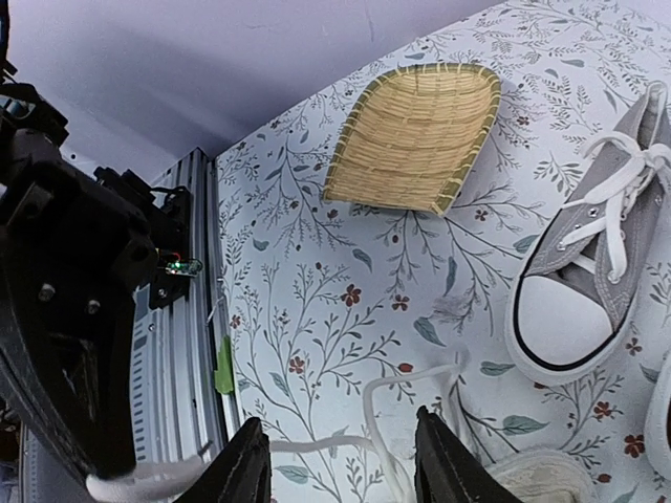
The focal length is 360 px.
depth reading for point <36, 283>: 3.4 in
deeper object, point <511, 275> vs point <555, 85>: Point <555, 85>
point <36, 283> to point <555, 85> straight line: 18.2 in
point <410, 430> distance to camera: 9.0 in
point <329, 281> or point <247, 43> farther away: Point <247, 43>
